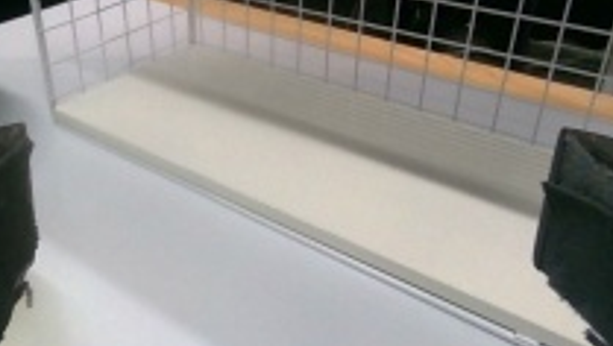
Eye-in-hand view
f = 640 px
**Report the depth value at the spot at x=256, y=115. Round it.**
44 centimeters from the camera.

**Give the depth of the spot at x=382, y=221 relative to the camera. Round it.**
35 centimeters or so.

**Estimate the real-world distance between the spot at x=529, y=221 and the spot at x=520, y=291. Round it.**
That's roughly 6 centimeters.

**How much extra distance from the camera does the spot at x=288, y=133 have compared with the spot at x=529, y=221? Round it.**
Around 7 centimeters, I think.

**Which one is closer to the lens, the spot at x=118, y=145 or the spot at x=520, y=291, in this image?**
That's the spot at x=520, y=291.

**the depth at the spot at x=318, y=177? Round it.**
Roughly 38 centimeters from the viewpoint.

